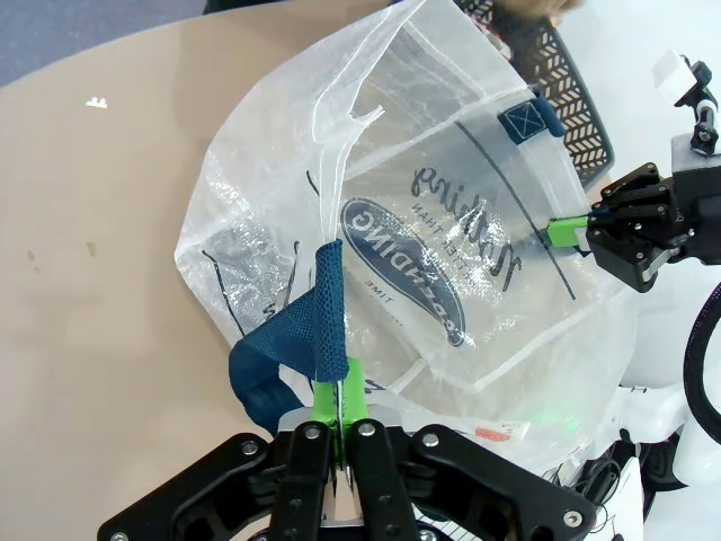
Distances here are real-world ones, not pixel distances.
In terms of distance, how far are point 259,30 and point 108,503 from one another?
1.715 feet

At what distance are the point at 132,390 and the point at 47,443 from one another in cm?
10.5

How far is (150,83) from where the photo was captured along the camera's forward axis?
1.101ft

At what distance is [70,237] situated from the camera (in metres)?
0.297

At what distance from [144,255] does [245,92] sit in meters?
0.198

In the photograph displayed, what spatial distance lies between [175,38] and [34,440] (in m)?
0.429

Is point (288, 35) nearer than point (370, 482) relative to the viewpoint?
No

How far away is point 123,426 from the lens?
31.0 cm

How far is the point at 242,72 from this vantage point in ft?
1.253

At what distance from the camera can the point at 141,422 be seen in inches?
12.53

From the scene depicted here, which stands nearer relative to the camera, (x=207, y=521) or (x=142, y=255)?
(x=207, y=521)

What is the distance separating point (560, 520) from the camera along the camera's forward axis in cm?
7.3

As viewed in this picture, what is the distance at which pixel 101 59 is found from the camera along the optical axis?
0.309 meters

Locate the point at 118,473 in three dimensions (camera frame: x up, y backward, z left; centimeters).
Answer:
(-16.8, -30.0, 23.0)

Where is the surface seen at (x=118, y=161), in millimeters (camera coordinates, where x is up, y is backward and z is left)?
(123, -321, 236)

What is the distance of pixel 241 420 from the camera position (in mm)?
362

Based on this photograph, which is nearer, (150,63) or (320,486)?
(320,486)
